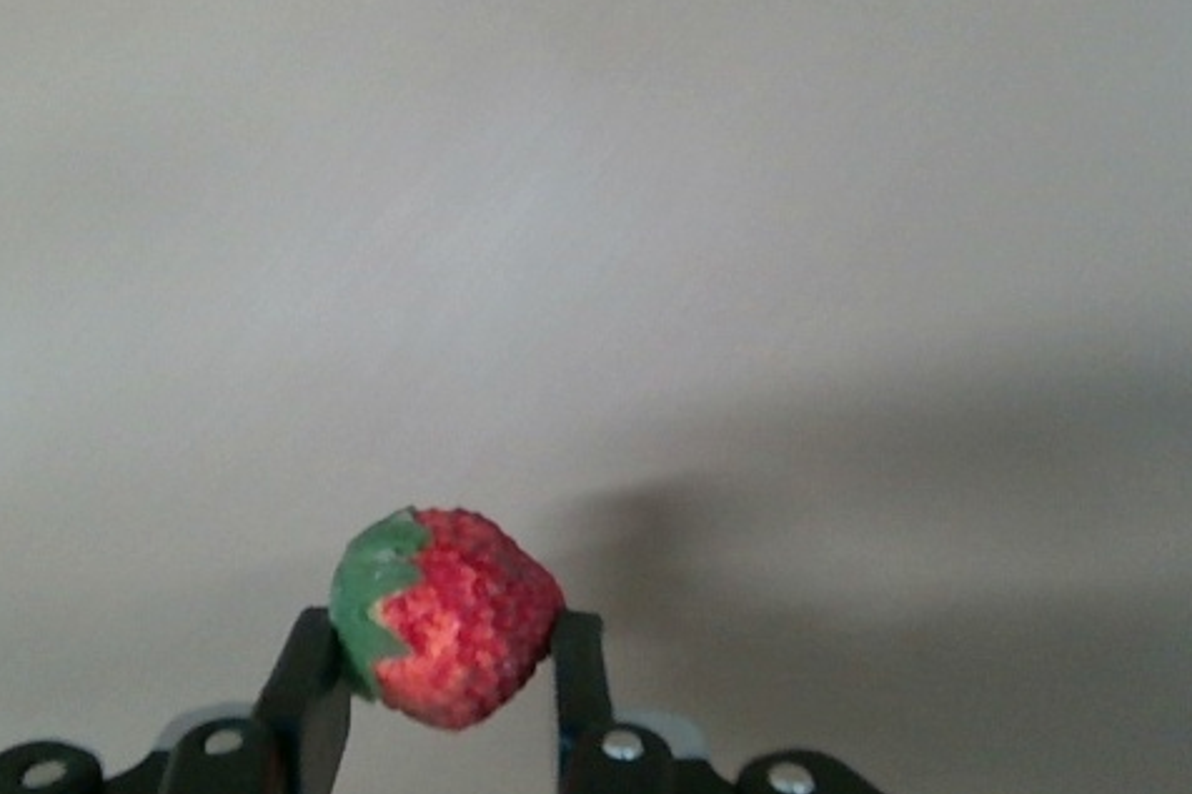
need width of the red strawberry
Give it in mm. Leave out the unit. 35
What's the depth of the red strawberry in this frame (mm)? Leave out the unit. 145
